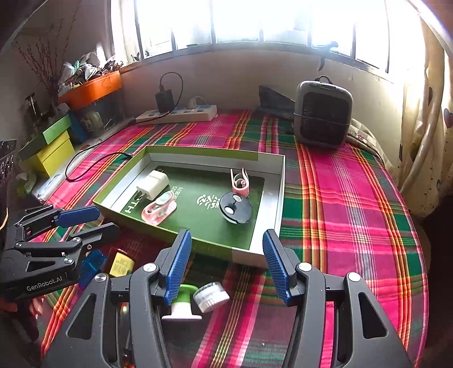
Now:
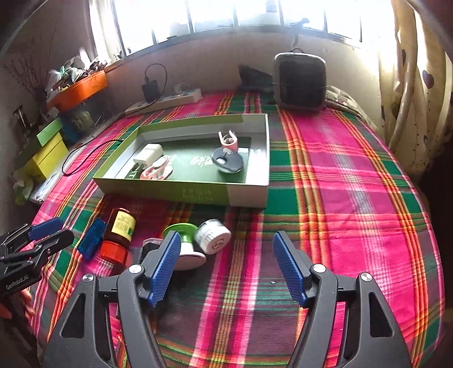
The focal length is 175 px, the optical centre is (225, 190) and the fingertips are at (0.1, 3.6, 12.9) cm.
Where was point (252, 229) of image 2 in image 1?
[252, 291]
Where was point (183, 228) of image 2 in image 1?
[182, 289]
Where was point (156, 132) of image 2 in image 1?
[165, 155]
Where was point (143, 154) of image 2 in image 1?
[147, 184]
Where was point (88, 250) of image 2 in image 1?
[85, 279]
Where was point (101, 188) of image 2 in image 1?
[101, 212]
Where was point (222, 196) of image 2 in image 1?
[225, 253]
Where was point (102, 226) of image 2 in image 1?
[100, 258]
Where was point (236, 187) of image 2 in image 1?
[240, 251]
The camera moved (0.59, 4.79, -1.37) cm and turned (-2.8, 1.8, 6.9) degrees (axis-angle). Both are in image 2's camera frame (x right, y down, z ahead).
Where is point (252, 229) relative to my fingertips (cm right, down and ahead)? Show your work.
In image 1: (252, 291)
Lens distortion: too large to triangulate
Depth ≈ 16.3 cm
Right of the camera ≈ 2.6 cm
Down from the camera ≈ 3.8 cm
From the fingertips = (right, down, depth) - fingertips = (2.6, 3.8, 16.3) - (0.1, 3.6, 12.9) = (2.5, 0.2, 3.4) cm
Between the fingers? no
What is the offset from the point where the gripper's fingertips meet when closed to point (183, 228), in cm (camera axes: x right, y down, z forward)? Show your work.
In image 1: (182, 289)
Lens distortion: too large to triangulate
Depth ≈ 14.3 cm
Right of the camera ≈ -3.6 cm
Down from the camera ≈ 3.2 cm
From the fingertips = (right, down, depth) - fingertips = (-3.6, 3.2, 14.3) - (0.1, 3.6, 12.9) = (-3.7, -0.4, 1.4) cm
Between the fingers? maybe
